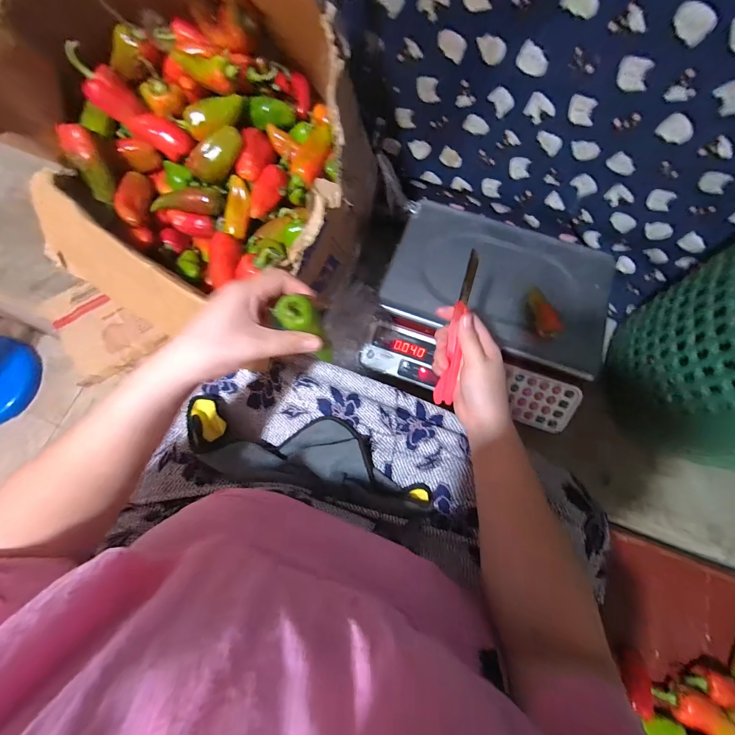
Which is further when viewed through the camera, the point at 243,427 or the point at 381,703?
the point at 243,427

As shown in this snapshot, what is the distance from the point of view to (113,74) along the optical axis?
14.83 inches

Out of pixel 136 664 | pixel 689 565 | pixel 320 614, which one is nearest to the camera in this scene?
pixel 136 664

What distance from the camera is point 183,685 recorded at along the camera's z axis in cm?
16.0

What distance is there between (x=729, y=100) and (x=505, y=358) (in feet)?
1.184

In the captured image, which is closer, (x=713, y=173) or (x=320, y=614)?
(x=320, y=614)

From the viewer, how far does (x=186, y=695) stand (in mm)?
156

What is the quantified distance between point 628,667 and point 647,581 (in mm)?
121

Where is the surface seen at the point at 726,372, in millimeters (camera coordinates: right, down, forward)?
(393, 6, 360)

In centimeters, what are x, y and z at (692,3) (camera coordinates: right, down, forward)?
(30.4, -34.0, 30.6)

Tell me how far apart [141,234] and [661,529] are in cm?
84.7

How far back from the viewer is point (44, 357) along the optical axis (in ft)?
3.631

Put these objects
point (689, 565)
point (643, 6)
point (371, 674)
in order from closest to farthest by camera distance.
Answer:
point (371, 674)
point (643, 6)
point (689, 565)

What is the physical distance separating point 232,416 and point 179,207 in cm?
27.9

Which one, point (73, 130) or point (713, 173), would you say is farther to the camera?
point (713, 173)

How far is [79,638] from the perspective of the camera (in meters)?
0.181

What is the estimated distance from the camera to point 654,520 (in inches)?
20.48

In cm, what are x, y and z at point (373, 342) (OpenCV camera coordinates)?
(1.0, -4.1, 52.9)

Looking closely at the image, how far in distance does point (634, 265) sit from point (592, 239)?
11.3cm

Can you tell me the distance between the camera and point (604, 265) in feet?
1.827

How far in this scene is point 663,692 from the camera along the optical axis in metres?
0.435

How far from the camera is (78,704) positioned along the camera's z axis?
146mm

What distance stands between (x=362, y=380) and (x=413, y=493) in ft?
0.535
